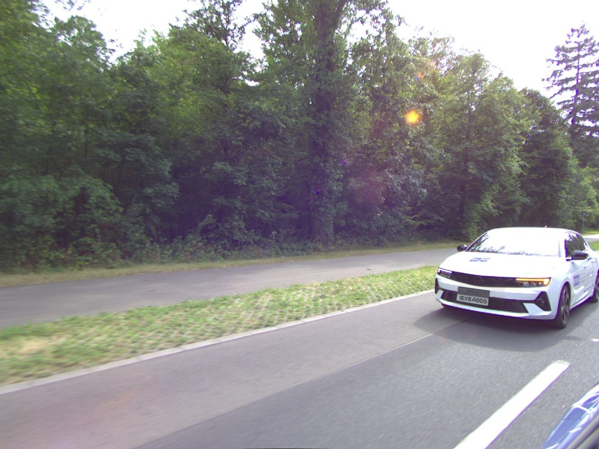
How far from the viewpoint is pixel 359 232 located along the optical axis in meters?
20.6

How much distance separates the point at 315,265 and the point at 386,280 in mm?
2693

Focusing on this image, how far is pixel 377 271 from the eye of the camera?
1031 cm

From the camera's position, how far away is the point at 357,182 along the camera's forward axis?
17.6 metres

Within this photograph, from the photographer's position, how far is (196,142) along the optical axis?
1528 centimetres

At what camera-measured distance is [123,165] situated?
502 inches

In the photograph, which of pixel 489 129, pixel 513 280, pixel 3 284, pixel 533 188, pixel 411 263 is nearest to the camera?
pixel 513 280

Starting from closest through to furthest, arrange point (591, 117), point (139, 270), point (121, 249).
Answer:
1. point (139, 270)
2. point (121, 249)
3. point (591, 117)

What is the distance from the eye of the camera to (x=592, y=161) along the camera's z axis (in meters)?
49.2

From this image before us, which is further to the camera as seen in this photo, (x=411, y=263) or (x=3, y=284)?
(x=411, y=263)

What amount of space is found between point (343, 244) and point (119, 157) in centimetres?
1014

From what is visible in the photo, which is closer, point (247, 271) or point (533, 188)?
point (247, 271)

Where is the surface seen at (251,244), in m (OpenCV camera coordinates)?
(-1.97, 0.79, 15.03)

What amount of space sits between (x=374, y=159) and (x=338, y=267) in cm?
1357

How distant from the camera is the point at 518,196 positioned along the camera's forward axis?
2984 cm

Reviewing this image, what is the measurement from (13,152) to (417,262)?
12.8m

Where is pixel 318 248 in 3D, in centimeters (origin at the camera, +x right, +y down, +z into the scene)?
(84, 101, 1654)

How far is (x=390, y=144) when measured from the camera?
782 inches

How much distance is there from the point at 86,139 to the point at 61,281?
6694 mm

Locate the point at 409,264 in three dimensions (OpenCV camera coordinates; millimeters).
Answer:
(3590, 1248, 12271)

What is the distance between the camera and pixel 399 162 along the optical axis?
20.4 m

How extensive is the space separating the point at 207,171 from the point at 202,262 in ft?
18.1

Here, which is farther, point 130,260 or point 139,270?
point 130,260
